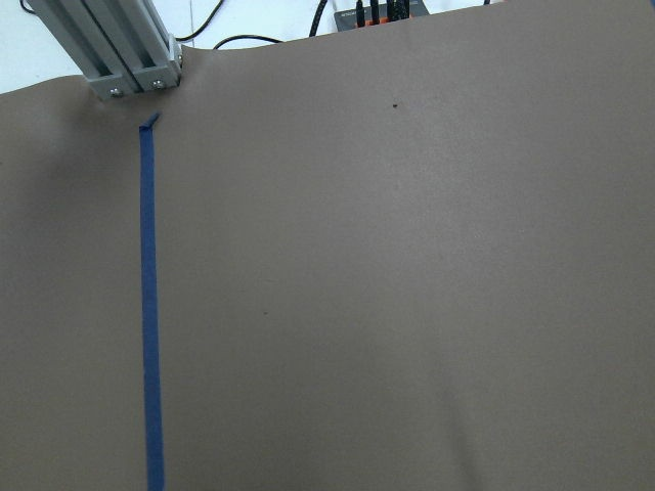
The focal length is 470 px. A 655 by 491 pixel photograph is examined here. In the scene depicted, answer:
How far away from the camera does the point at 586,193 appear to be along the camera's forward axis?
0.31 metres

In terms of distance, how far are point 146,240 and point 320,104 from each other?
16.0 cm

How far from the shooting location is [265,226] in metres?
0.32

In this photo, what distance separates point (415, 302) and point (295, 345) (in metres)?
0.08

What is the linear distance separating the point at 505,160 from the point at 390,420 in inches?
7.48

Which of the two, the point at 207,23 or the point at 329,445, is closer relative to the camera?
the point at 329,445

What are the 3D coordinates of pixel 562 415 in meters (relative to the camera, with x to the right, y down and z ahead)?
(0.132, 0.097, 0.267)

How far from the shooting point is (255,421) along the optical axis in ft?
0.91

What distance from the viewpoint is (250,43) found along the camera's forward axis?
0.52m

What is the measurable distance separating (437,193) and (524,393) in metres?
0.14

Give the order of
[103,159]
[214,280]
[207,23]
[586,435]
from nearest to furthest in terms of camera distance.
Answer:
[586,435]
[214,280]
[103,159]
[207,23]

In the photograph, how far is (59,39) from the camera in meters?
0.31

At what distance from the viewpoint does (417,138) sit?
13.32 inches

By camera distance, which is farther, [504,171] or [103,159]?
[103,159]

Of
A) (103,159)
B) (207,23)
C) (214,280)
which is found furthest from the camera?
(207,23)

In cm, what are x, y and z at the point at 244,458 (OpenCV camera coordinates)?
(-4.8, 12.3, 27.1)

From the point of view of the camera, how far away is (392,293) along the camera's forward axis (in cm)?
30.0

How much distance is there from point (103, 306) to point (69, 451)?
8.8 cm

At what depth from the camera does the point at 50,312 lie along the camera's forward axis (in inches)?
12.22

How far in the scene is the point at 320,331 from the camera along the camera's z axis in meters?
0.29

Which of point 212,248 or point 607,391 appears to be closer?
point 607,391

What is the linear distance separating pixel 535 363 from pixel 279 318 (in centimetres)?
15.6

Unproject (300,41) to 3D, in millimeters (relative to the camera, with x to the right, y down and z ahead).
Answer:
(-23, -162, 378)
